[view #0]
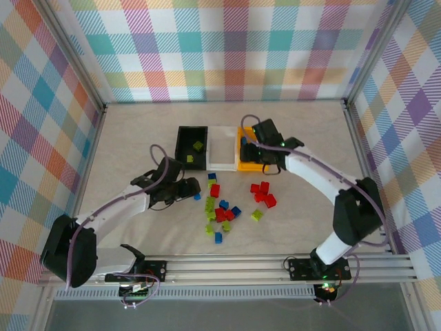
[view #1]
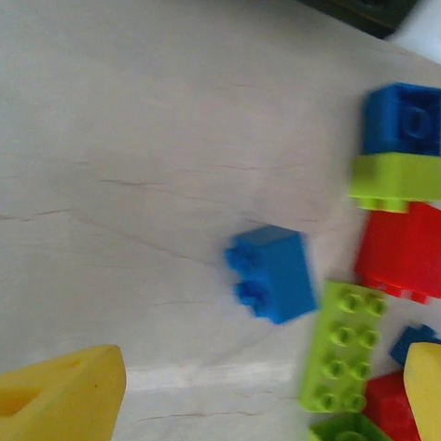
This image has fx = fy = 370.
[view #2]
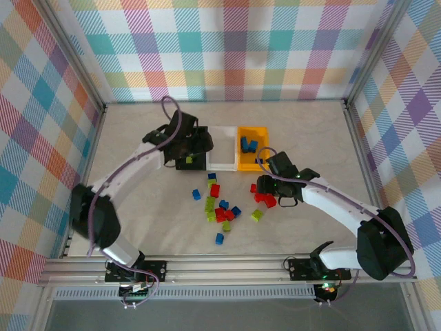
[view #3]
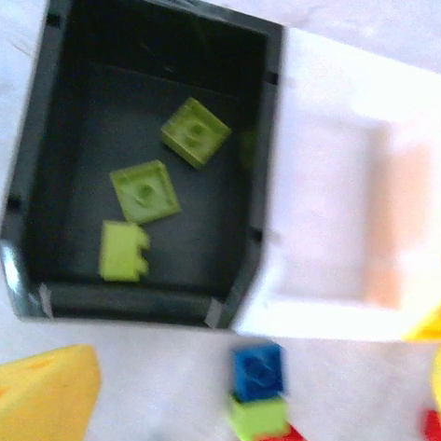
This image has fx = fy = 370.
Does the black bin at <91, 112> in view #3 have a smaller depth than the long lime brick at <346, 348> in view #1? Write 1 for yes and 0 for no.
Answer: 0
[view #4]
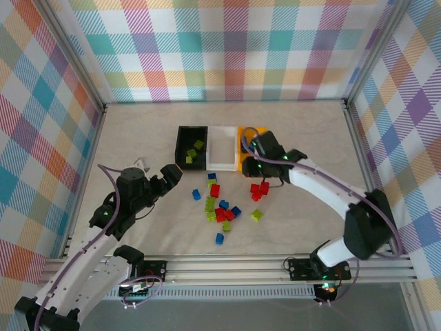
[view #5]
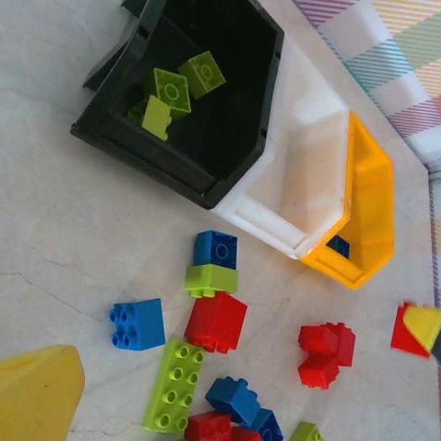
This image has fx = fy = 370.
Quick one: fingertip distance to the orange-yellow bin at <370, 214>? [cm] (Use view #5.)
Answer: 41.7 cm
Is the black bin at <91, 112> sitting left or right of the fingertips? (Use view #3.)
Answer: left
